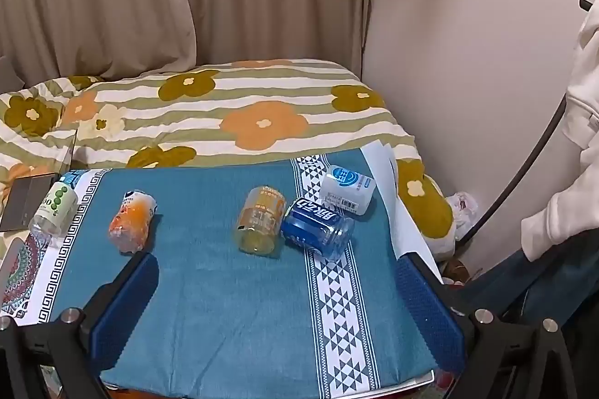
To avoid crossing, the arm entering from the image's left edge should take which object, the green-dotted cup at (54,207) or the yellow cup at (259,220)?
[A] the yellow cup
[B] the green-dotted cup
B

Which direction, left or right from the camera's perspective, does the yellow cup at (259,220) travel if someone pushes it directly away from the green-dotted cup at (54,207)?
[A] left
[B] right
B

Moving the orange-printed cup at (133,220) which way, right or left, would make it less off-centre in the picture?
[A] left
[B] right
B

Does a tool sliding straight from the orange-printed cup at (133,220) to the blue cup at (317,226) move toward the image's right edge?
[A] no
[B] yes
B

